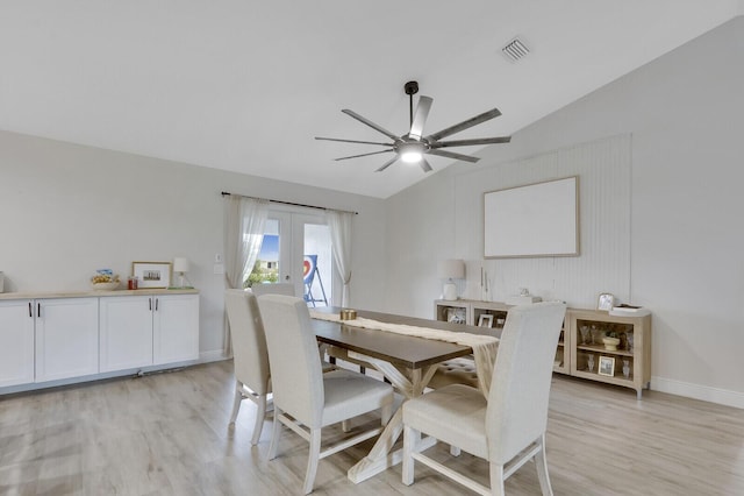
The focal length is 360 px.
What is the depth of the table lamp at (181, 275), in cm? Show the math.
Opposite edges: (180, 257), (182, 288)
Actual span: about 35.9 cm
Apparent span = sqrt((182 - 180)^2 + (288 - 257)^2) = 31 px
Distance from the camera = focal length * actual span / apparent span = 360 * 35.9 / 31 = 416.9 cm
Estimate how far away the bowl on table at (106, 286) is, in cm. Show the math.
Opposite edges: (92, 287), (120, 285)
Actual span: about 28.0 cm
Apparent span = sqrt((120 - 92)^2 + (287 - 285)^2) = 28 px
Distance from the camera = focal length * actual span / apparent span = 360 * 28.0 / 28 = 360.0 cm
